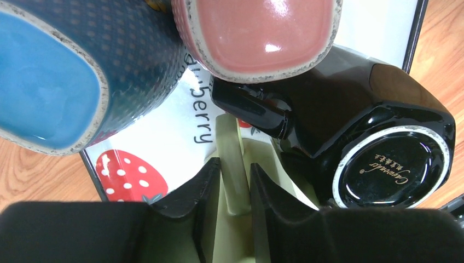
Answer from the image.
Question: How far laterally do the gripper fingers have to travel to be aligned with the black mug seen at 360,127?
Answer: Close to 47 millimetres to the right.

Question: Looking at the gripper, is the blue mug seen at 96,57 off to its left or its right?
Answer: Left, no doubt.

